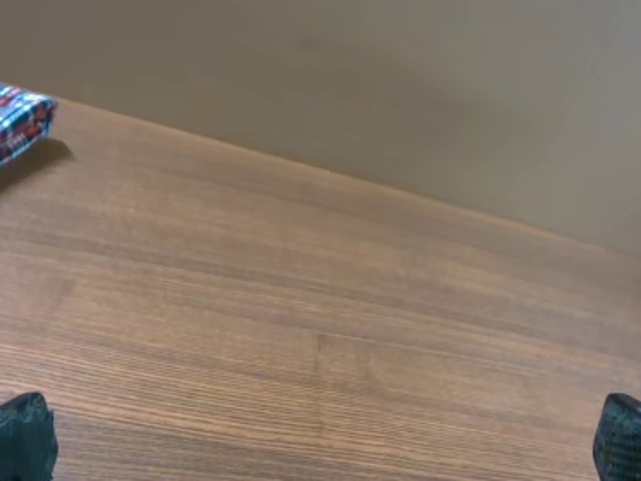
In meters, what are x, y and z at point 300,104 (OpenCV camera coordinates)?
(-0.021, -0.144, 0.588)

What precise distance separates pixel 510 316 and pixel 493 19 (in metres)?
0.29

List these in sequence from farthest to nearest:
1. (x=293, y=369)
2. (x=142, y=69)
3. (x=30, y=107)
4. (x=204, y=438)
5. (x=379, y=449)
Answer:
1. (x=142, y=69)
2. (x=30, y=107)
3. (x=293, y=369)
4. (x=379, y=449)
5. (x=204, y=438)

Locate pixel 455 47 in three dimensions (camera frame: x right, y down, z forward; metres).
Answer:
(0.138, -0.197, 0.561)

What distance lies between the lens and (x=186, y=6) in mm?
529

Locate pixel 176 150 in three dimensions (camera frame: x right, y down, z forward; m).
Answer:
(-0.142, -0.089, 0.554)

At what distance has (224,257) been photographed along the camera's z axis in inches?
16.99

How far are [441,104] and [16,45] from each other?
17.06 inches

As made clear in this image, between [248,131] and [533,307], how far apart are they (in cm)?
33.9

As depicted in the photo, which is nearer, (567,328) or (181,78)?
(567,328)

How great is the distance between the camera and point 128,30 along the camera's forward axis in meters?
0.54

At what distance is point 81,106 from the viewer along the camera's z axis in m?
0.57

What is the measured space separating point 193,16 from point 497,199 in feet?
1.29

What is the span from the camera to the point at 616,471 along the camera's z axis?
0.294ft

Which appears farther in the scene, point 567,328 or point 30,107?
point 567,328

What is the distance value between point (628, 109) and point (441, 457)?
47.1cm

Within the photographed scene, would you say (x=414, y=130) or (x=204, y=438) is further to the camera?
(x=414, y=130)

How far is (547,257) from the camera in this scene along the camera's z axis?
24.64 inches

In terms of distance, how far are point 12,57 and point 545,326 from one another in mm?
569

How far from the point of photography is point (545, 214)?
0.68 metres

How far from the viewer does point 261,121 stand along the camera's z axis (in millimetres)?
596

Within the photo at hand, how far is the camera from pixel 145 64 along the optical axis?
55.8cm

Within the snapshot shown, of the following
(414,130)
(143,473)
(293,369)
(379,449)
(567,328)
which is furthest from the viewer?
(414,130)
